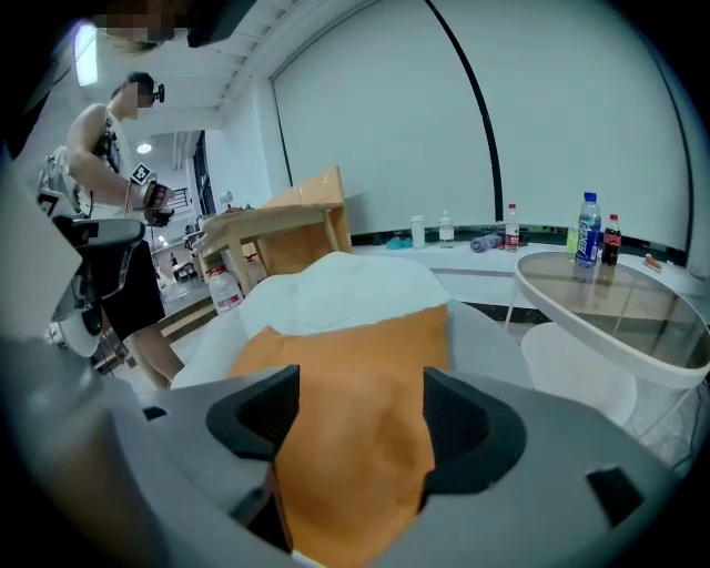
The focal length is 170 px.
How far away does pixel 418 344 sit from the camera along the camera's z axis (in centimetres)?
21.2

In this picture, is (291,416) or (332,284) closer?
(291,416)

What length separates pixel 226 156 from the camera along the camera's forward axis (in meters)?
1.687

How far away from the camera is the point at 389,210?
111.0 cm

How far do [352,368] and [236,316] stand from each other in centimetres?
50.0

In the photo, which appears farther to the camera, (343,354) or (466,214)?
(466,214)

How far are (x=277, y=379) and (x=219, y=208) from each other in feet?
12.556

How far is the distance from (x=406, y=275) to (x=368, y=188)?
100.6 centimetres

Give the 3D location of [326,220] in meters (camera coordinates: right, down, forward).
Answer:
(-0.195, -0.407, 0.999)

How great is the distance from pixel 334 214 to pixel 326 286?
0.748 meters

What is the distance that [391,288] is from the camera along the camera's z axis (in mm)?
393

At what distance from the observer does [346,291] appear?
452 mm

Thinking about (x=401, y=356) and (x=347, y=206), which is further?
(x=347, y=206)

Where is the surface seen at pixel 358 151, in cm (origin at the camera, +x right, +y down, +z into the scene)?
(0.6, -97.3, 102.9)

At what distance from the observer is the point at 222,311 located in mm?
1237

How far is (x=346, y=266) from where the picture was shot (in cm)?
48.5

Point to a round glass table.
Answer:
(621,312)

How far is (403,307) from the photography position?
1.178 ft
